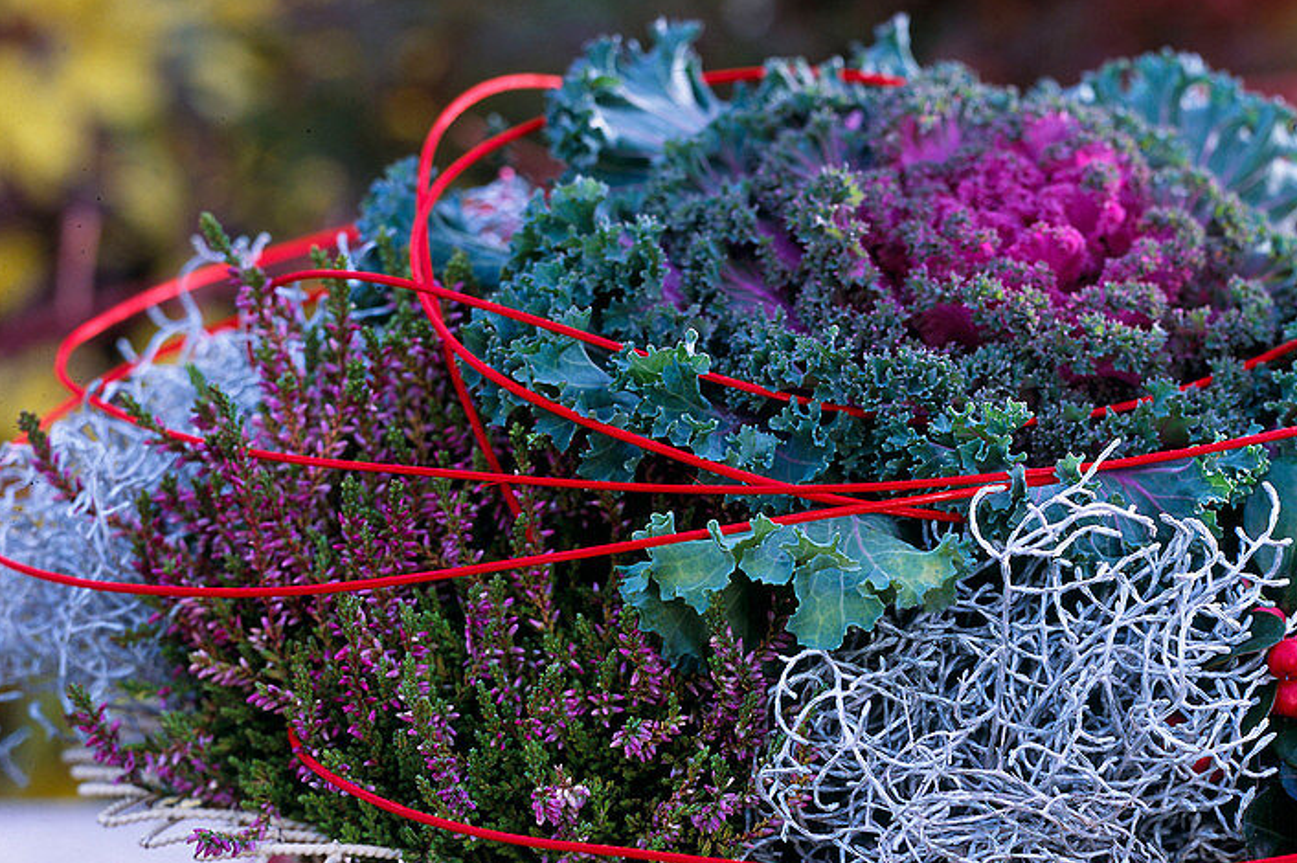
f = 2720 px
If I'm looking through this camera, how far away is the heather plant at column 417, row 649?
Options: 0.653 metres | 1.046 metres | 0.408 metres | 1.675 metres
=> 0.653 metres
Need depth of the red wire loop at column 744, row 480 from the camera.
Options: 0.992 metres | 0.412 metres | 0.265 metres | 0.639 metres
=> 0.639 metres
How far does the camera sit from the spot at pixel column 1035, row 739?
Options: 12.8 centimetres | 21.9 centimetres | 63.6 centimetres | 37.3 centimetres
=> 63.6 centimetres
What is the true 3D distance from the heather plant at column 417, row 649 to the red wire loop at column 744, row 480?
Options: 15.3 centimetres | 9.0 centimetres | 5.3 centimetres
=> 9.0 centimetres
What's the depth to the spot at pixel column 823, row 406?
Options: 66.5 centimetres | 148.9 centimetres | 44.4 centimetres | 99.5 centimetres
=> 66.5 centimetres
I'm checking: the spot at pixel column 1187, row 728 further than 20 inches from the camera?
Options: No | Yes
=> Yes
